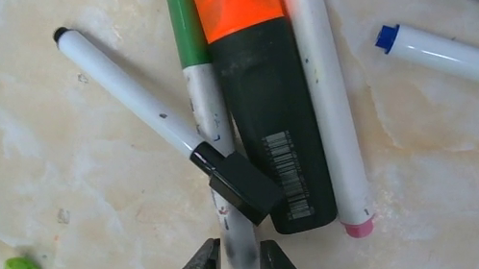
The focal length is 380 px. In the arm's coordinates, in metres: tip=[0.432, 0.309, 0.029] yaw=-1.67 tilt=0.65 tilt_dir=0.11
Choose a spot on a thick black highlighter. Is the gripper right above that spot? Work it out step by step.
Thick black highlighter: pixel (275, 121)
Where the gripper would land: (241, 242)
Gap right in the picture: about 0.013 m
Gap up in the picture: about 0.048 m
Picture right, in the arm's axes = (cos(yaw), sin(yaw)) = (cos(-1.67), sin(-1.67)) = (-0.099, -0.995)
Picture up, in the arm's axes = (-sin(yaw), cos(yaw)) = (0.995, -0.099)
Move = gap right * picture right + gap up * picture up = 0.013 * (-0.099, -0.995) + 0.048 * (0.995, -0.099) = (0.046, -0.018) m
New position = tip + move = (0.432, 0.309) + (0.046, -0.018) = (0.478, 0.291) m
Distance to move = sqrt(0.046^2 + (-0.018)^2) = 0.049 m
Lined up (within 0.02 m)? 0.049 >= 0.02, so no
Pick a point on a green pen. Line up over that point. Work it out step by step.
Green pen: pixel (196, 74)
Where the gripper would land: (241, 242)
Gap right in the picture: about -0.015 m
Gap up in the picture: about 0.064 m
Picture right, in the arm's axes = (cos(yaw), sin(yaw)) = (cos(-1.67), sin(-1.67)) = (-0.099, -0.995)
Picture up, in the arm's axes = (-sin(yaw), cos(yaw)) = (0.995, -0.099)
Move = gap right * picture right + gap up * picture up = -0.015 * (-0.099, -0.995) + 0.064 * (0.995, -0.099) = (0.065, 0.009) m
New position = tip + move = (0.432, 0.309) + (0.065, 0.009) = (0.497, 0.318) m
Distance to move = sqrt(0.065^2 + 0.009^2) = 0.066 m
Lined up to begin with (within 0.02 m)? 0.066 >= 0.02, so no
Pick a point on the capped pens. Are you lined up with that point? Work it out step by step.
Capped pens: pixel (322, 103)
Where the gripper would land: (241, 242)
Gap right in the picture: about 0.029 m
Gap up in the picture: about 0.054 m
Picture right, in the arm's axes = (cos(yaw), sin(yaw)) = (cos(-1.67), sin(-1.67)) = (-0.099, -0.995)
Picture up, in the arm's axes = (-sin(yaw), cos(yaw)) = (0.995, -0.099)
Move = gap right * picture right + gap up * picture up = 0.029 * (-0.099, -0.995) + 0.054 * (0.995, -0.099) = (0.051, -0.034) m
New position = tip + move = (0.432, 0.309) + (0.051, -0.034) = (0.483, 0.275) m
Distance to move = sqrt(0.051^2 + (-0.034)^2) = 0.061 m
Lined up (within 0.02 m)? 0.061 >= 0.02, so no
